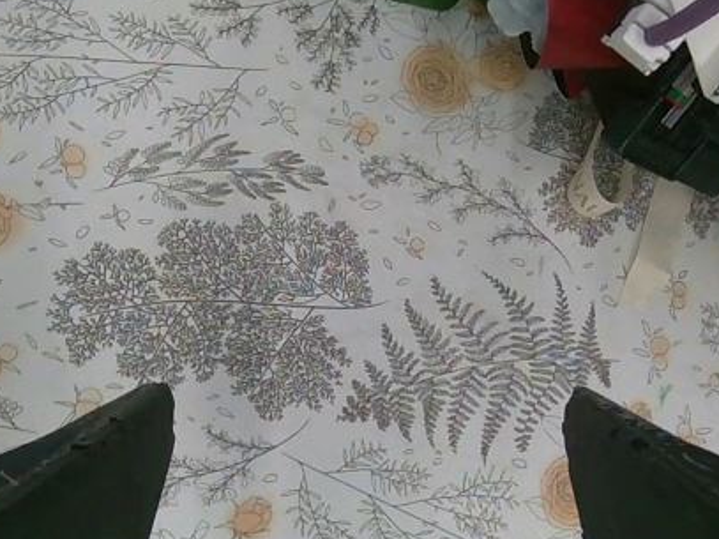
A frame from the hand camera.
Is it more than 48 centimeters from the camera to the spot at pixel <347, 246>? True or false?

false

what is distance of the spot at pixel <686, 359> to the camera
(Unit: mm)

394 millimeters, roughly.

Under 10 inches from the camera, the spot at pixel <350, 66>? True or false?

false

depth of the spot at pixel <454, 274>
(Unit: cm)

Maybe 36.8 centimeters.

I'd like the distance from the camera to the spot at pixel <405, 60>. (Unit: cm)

37.8 centimeters from the camera.

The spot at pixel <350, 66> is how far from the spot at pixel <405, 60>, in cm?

My estimate is 3.1 centimeters.

